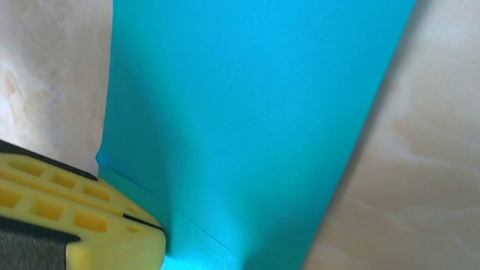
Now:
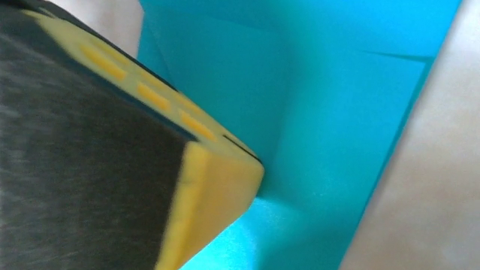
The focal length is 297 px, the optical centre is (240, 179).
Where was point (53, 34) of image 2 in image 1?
out of view
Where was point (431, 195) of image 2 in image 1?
out of view
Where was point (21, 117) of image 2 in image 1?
out of view
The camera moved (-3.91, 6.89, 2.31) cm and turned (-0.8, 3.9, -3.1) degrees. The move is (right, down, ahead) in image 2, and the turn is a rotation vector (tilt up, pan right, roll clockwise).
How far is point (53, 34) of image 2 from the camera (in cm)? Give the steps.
Match in image 1: out of view, so can't triangulate
Depth ≈ 5.0 cm
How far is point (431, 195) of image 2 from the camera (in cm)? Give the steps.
Match in image 1: out of view, so can't triangulate
Depth ≈ 7.2 cm
